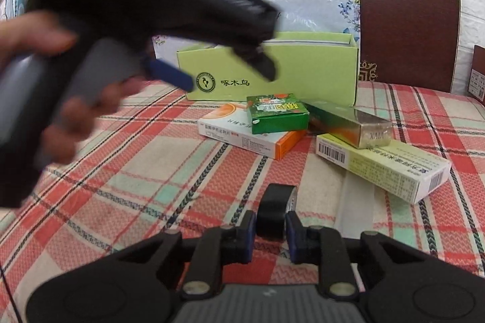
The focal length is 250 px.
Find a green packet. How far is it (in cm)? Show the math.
Pixel: (272, 113)
Edge pixels: (248, 115), (306, 110)
Apparent span = sqrt((306 - 248)^2 + (115 - 110)^2) = 58 px
True span ≈ 6.2 cm
Distance = focal length * true span / apparent span = 250 * 6.2 / 58 = 26.7 cm
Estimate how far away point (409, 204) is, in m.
0.188
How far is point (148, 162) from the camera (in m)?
0.264
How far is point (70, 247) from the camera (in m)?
0.157
